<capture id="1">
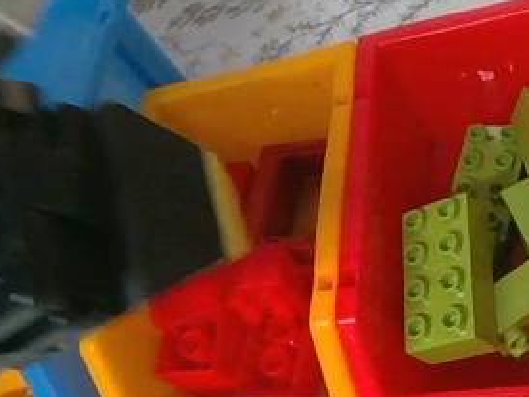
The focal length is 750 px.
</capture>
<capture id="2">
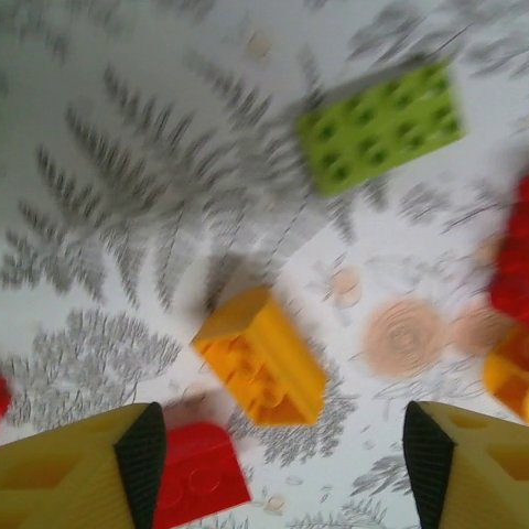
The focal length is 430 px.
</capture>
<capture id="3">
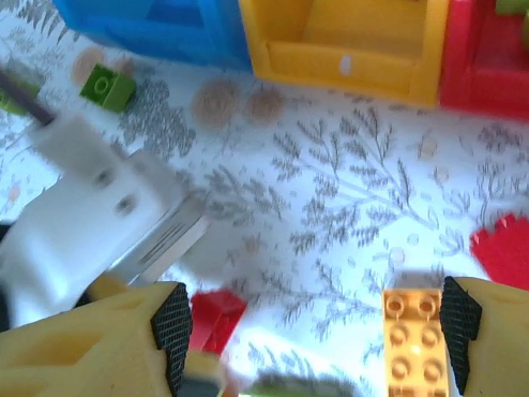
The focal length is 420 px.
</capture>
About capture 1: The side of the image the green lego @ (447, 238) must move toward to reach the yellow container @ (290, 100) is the left.
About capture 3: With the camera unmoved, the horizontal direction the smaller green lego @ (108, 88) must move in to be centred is right.
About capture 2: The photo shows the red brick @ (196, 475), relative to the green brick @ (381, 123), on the left.
